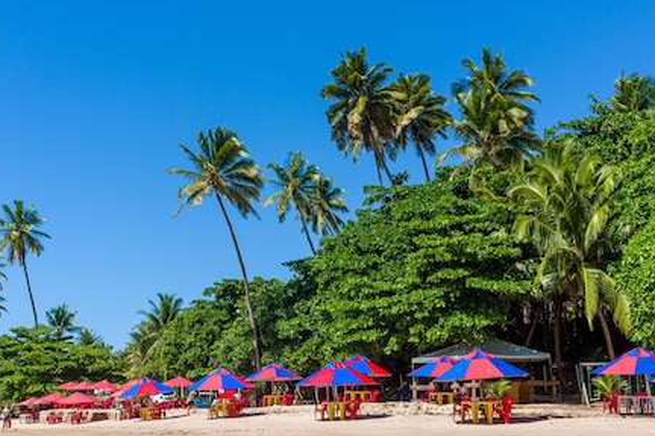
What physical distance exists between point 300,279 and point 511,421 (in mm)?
19845

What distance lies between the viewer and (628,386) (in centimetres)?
2297

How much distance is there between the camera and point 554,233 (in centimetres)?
2638

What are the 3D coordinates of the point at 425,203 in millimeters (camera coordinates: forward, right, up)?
(30176, 4273, 622)

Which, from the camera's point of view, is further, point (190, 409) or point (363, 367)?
point (190, 409)

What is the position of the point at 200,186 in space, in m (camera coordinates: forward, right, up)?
(38.44, -6.99, 1.71)

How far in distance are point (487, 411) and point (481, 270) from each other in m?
9.01

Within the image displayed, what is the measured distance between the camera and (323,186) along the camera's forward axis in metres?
51.8

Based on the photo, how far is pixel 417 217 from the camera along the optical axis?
30.4 metres

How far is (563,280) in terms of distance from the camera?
26.8 m

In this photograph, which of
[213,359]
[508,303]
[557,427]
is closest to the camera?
[557,427]

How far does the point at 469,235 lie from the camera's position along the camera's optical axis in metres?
27.5

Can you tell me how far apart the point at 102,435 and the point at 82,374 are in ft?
88.4

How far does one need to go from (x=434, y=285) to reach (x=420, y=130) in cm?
1725

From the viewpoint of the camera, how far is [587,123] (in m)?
33.7

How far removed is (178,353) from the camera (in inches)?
1815

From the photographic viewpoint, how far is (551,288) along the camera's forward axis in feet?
88.9

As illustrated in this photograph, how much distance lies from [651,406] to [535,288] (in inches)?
275

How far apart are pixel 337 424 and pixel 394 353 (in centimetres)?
1037

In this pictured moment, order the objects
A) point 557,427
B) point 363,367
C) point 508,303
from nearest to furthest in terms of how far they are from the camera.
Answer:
point 557,427, point 363,367, point 508,303

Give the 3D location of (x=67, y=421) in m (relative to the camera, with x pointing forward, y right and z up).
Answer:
(36.82, -13.86, -10.88)

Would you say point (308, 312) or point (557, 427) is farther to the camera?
point (308, 312)

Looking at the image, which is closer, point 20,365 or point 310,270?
point 310,270
